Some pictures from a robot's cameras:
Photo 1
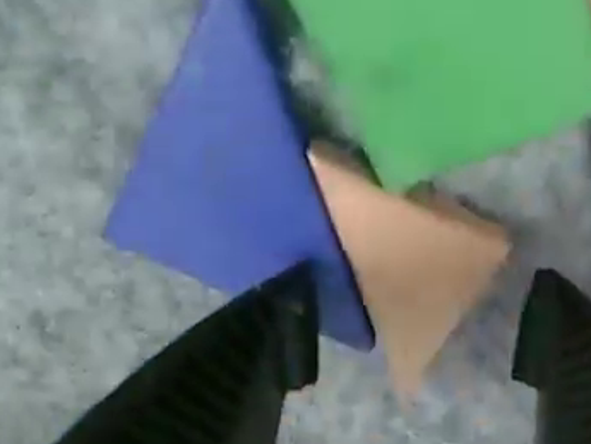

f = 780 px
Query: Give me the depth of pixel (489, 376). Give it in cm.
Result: ~14.3 cm.
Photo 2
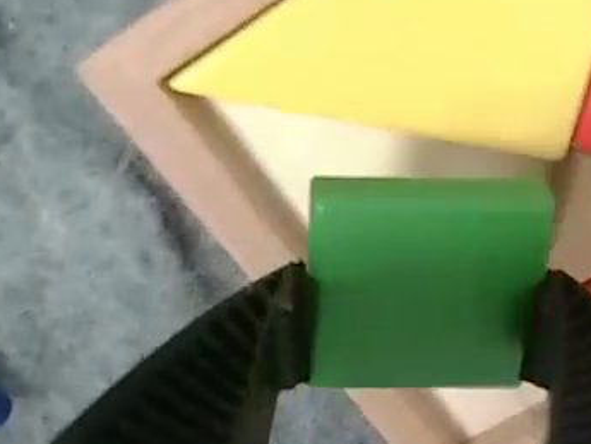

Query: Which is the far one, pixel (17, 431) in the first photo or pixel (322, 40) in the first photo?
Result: Pixel (17, 431) in the first photo.
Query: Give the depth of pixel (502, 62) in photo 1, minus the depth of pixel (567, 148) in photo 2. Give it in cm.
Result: -3.5 cm.
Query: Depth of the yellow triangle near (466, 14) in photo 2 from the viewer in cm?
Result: ~12.4 cm.
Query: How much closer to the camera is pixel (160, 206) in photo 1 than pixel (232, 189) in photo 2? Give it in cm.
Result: 2.1 cm.
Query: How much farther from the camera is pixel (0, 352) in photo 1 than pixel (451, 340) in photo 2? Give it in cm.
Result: 2.8 cm.
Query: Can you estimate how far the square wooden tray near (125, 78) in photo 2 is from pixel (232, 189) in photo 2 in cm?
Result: ~2.7 cm.
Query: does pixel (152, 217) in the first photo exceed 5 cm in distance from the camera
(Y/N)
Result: Y.
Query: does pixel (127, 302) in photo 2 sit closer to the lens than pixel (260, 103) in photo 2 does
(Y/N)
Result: N.
